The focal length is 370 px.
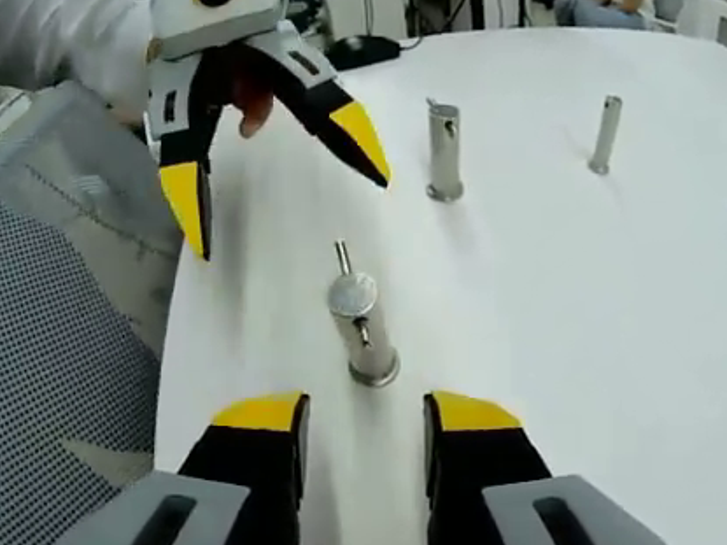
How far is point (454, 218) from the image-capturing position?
0.779 feet

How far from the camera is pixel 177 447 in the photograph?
163 mm

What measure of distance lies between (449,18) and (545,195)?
7.557 ft

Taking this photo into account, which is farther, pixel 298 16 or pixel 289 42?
pixel 298 16

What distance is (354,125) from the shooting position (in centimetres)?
17.9

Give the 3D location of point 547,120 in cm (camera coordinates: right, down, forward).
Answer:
(17.6, -13.9, 29.8)

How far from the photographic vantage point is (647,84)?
331mm

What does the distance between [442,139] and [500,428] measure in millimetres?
176

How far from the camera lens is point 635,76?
35.0 centimetres

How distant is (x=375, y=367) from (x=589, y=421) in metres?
0.11

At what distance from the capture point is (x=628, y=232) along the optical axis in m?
0.20

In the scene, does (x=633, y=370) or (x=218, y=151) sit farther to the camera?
(x=218, y=151)

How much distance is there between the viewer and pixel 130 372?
0.22 metres

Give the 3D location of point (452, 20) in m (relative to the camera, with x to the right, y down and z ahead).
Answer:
(0.580, -1.553, 1.877)

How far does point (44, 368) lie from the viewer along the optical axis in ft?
0.52

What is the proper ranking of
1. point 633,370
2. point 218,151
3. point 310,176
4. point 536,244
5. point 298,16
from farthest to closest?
point 298,16 > point 218,151 > point 310,176 > point 536,244 > point 633,370

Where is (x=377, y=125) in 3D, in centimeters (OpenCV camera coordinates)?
(1.4, -13.7, 32.8)

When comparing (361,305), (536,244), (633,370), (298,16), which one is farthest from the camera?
(298,16)

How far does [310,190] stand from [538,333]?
193 mm

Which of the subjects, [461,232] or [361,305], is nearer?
[361,305]

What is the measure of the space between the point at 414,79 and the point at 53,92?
0.37 m

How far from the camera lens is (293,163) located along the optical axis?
0.31 m

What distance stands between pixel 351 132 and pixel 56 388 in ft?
0.77
